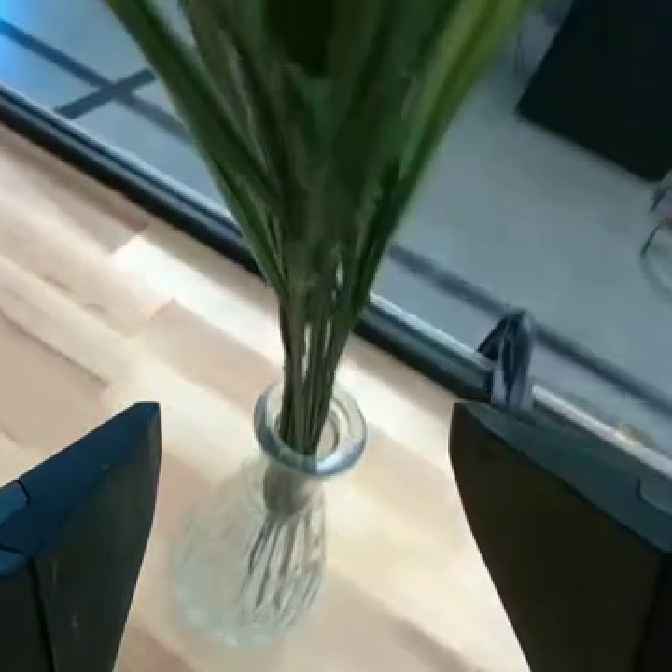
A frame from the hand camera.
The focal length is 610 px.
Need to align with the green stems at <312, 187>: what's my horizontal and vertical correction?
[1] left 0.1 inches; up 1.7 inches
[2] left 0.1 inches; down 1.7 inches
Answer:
[1]
